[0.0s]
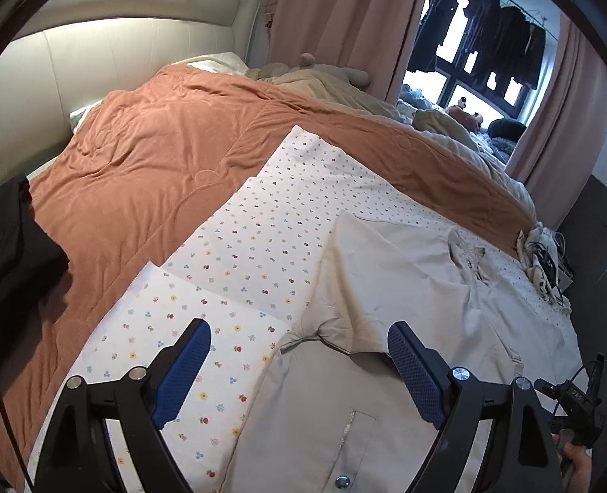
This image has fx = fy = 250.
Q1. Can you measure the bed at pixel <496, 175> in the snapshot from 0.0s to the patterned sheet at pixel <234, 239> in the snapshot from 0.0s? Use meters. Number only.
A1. 0.896

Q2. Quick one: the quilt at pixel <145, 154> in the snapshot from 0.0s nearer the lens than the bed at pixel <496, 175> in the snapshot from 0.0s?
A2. yes

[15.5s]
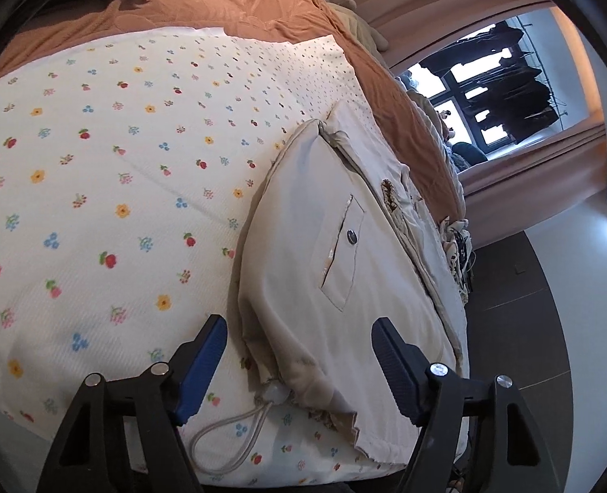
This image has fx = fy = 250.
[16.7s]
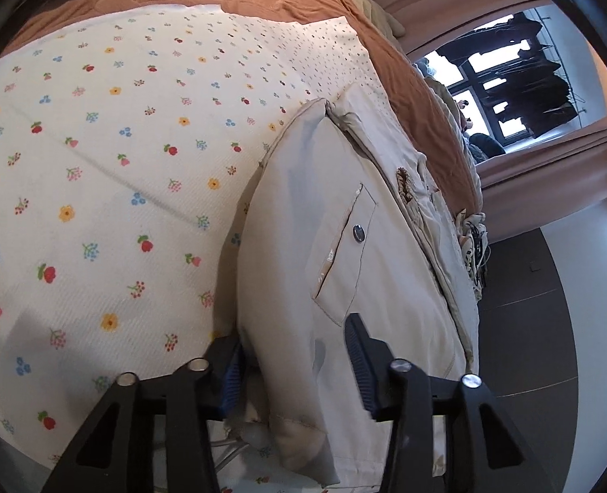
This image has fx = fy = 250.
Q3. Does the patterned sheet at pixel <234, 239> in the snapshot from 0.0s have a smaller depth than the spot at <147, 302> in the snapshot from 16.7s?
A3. no

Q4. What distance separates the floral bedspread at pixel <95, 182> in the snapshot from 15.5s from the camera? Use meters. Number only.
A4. 0.078

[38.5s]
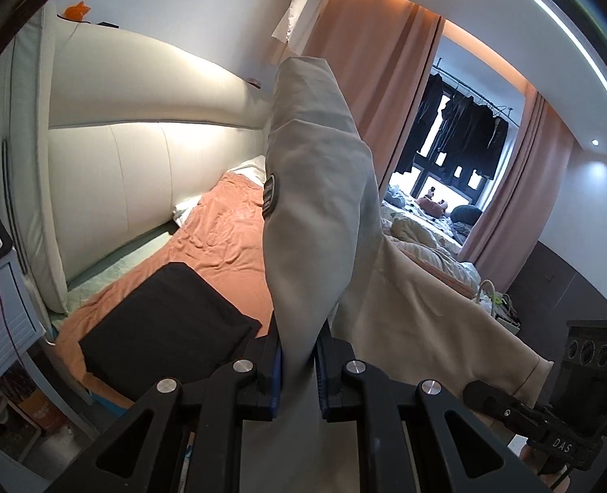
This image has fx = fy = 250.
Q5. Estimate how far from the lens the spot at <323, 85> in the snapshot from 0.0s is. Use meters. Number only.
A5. 0.765

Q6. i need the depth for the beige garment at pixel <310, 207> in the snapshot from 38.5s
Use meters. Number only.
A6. 0.101

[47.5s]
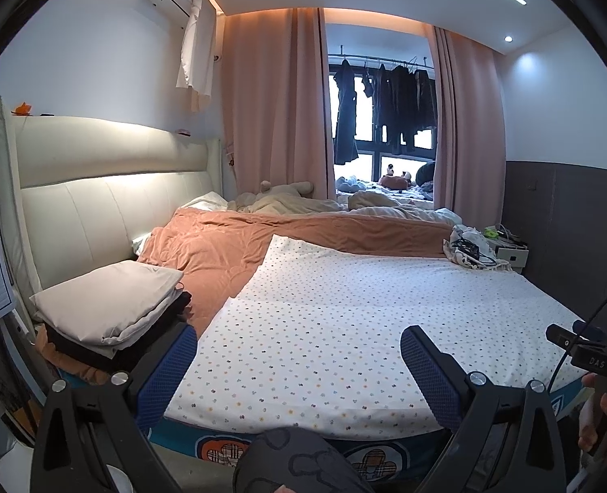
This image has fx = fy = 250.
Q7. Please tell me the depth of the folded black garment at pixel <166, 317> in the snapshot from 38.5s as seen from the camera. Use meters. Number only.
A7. 0.397

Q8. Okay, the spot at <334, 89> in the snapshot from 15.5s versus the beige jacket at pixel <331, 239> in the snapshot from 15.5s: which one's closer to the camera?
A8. beige jacket at pixel <331, 239> in the snapshot from 15.5s

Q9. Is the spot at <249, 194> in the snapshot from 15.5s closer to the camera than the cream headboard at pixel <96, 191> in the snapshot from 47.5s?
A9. yes

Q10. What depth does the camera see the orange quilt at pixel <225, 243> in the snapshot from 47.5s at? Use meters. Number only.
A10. 1.025

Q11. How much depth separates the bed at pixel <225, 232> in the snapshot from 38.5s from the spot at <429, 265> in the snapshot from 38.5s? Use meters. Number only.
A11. 0.337

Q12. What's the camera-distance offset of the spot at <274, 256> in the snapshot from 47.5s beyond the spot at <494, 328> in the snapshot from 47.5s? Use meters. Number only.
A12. 0.514

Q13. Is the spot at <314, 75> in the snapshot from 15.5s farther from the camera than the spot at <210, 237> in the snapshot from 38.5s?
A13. no

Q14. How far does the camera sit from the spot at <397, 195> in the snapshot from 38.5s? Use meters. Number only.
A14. 2.166

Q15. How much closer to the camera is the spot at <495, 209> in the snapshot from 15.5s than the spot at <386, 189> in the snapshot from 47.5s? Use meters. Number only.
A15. 0.846

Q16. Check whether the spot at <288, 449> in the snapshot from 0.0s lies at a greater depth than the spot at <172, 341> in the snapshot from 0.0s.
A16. no

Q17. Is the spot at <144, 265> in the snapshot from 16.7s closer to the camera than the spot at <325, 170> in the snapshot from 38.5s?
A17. yes

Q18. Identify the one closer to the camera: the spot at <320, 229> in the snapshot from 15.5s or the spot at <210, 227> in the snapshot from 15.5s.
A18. spot at <210, 227> in the snapshot from 15.5s

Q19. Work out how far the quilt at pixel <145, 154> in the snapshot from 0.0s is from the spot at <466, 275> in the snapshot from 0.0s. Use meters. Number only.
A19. 0.705

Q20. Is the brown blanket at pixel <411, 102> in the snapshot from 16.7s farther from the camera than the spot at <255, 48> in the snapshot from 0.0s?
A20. no

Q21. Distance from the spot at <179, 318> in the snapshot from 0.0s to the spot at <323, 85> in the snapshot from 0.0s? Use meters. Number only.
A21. 0.871

